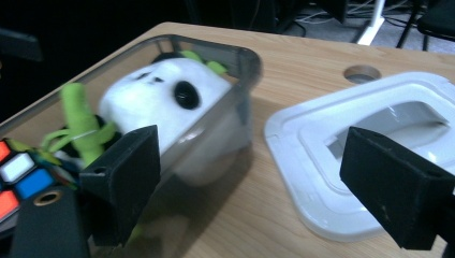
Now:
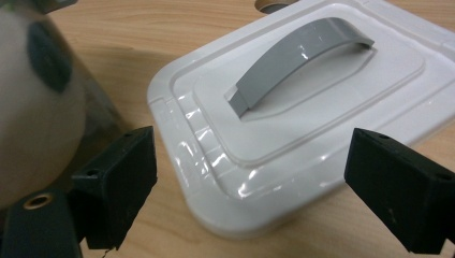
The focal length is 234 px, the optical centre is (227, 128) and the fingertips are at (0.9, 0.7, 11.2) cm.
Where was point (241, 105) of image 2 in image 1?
[338, 150]
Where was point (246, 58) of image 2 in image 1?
[340, 116]
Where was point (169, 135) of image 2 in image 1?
[282, 163]
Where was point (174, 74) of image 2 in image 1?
[283, 119]
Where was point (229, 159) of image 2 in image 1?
[328, 186]
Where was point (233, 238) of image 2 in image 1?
[331, 238]
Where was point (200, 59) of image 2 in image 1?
[303, 111]
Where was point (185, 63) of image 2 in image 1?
[291, 112]
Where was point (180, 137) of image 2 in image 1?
[291, 165]
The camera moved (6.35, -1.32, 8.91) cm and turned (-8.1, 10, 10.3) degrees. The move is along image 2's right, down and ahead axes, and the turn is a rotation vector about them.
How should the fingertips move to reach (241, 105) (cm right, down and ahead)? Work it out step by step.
In image 1: (338, 150)
Lens distortion: small
Without the rotation = (338, 150) rotated by (8.1, -10, -10.3) degrees = (291, 101)
Shift in x = 291 - 241 = 50 px
Pixels from centre = 291 - 227 = 64 px
Depth = (focal length × move right - pixels from centre × move ahead) / shift = (234 × 6.35 - 64 × 8.91) / 50 = (1485.9 - 570.24) / 50 = 915.66 / 50 = 18.3 cm
Right of the camera = (x - centre x) × depth / focal length = (241 - 227) × 18.3 / 234 = 1.1 cm
Down from the camera = (y - centre y) × depth / focal length = (105 - 128) × 18.3 / 234 = -1.8 cm
From the fingertips = (right, down, depth) - fingertips = (1.1, -1.8, 18.3) - (0.9, 0.7, 11.2) = (0.2, -2.5, 7.1) cm
Would closing now pinch that exact spot? no
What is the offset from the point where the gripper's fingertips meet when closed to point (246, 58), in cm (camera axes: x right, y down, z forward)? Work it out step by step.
In image 1: (340, 116)
Lens distortion: small
Without the rotation = (340, 116) rotated by (8.1, -10, -10.3) degrees = (289, 69)
Shift in x = 289 - 246 = 43 px
Pixels from centre = 289 - 227 = 62 px
Depth = (focal length × move right - pixels from centre × move ahead) / shift = (234 × 6.35 - 62 × 8.91) / 43 = (1485.9 - 552.42) / 43 = 933.48 / 43 = 21.7 cm
Right of the camera = (x - centre x) × depth / focal length = (246 - 227) × 21.7 / 234 = 1.8 cm
Down from the camera = (y - centre y) × depth / focal length = (58 - 128) × 21.7 / 234 = -6.5 cm
From the fingertips = (right, down, depth) - fingertips = (1.8, -6.5, 21.7) - (0.9, 0.7, 11.2) = (0.9, -7.2, 10.5) cm
Would closing now pinch that exact spot? no
